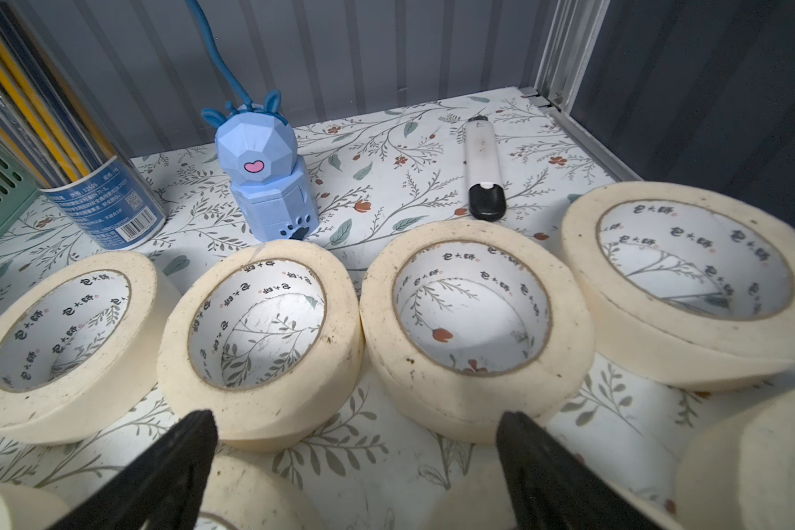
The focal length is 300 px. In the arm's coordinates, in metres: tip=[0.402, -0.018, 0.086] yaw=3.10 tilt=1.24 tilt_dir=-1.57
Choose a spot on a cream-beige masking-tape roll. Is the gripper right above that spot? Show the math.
Cream-beige masking-tape roll: pixel (478, 328)
Going straight down, the gripper lands at: (379, 480)
Offset right in the picture ≈ 0.066 m
Offset up in the picture ≈ 0.073 m
Picture right, in the arm's axes = (cos(yaw), sin(yaw)) = (cos(3.10), sin(3.10)) = (-0.999, 0.042)
Picture up, in the arm's axes = (-sin(yaw), cos(yaw)) = (-0.042, -0.999)
Move = offset right · picture right + offset up · picture up = 0.066 · (-0.999, 0.042) + 0.073 · (-0.042, -0.999) = (-0.069, -0.070) m
Target = tip + move = (0.402, -0.018) + (-0.069, -0.070) = (0.333, -0.088) m
Length of the move = √((-0.069)² + (-0.070)²) = 0.098 m
Lined up (within 0.02 m)? 0.098 ≥ 0.02, so no
